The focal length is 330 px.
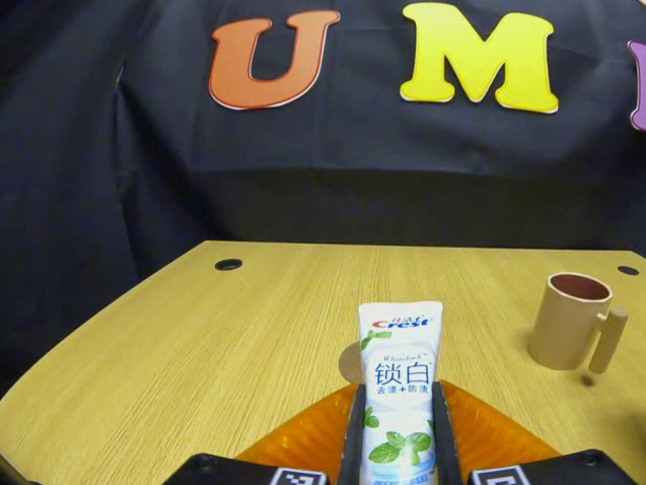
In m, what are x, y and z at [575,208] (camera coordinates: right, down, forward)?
(0.555, -0.096, 0.560)

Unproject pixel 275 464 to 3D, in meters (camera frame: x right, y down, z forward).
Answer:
(-0.020, 0.075, 0.077)

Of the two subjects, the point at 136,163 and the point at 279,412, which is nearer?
the point at 279,412

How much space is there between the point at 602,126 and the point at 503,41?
31.2 centimetres

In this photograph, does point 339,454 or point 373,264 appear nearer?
point 339,454

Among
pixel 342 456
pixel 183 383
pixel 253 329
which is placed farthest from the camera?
pixel 253 329

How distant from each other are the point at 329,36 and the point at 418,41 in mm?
184

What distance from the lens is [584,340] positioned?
0.221 meters

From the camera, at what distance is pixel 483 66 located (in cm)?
51.3

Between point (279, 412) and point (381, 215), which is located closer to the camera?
point (279, 412)

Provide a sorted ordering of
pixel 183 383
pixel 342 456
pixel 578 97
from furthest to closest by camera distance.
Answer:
pixel 578 97
pixel 183 383
pixel 342 456

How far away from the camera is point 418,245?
0.655m

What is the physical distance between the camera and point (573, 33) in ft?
1.384

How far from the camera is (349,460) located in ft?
0.255

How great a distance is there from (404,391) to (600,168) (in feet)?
2.455

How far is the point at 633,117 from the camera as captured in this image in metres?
0.428

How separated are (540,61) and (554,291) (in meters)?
0.602

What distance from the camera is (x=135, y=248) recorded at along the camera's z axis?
0.670m

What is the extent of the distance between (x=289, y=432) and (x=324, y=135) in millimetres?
598

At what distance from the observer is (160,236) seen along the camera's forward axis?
68.7 centimetres

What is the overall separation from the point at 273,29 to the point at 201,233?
53.5 centimetres

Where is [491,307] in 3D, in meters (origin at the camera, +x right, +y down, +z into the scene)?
(0.222, 0.101, 0.383)

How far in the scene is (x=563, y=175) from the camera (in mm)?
541
